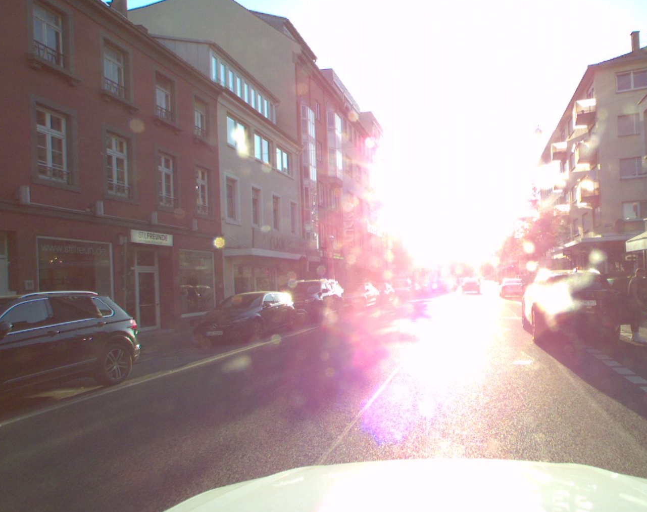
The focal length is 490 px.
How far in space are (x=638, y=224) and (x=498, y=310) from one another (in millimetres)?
18134

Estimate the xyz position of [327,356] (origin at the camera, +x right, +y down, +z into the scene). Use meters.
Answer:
(0.16, 2.07, 10.41)

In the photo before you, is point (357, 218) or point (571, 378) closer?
point (571, 378)

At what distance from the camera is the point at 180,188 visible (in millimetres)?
19907

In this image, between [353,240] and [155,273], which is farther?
[353,240]

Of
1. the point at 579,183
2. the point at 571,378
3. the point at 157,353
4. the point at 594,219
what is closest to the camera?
the point at 571,378

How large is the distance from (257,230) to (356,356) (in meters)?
13.7

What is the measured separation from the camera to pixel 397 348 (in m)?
10.5

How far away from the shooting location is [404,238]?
128 ft

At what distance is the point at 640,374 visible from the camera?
6.49 metres

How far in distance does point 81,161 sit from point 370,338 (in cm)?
955

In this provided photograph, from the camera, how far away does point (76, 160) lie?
51.0ft

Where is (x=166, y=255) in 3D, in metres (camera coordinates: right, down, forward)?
(-5.31, 0.02, 19.24)

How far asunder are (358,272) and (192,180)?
86.5 ft

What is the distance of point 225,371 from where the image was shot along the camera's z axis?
31.5ft

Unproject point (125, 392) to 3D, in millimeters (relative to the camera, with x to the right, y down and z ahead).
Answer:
(-2932, 2108, 8387)

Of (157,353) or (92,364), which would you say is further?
(157,353)

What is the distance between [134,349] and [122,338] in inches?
14.8

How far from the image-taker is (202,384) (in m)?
8.45

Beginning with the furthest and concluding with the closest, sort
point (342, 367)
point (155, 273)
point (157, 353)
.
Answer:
point (155, 273)
point (157, 353)
point (342, 367)

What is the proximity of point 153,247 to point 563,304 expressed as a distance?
14.3 metres

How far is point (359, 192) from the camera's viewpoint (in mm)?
46187

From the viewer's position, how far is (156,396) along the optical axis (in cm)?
790
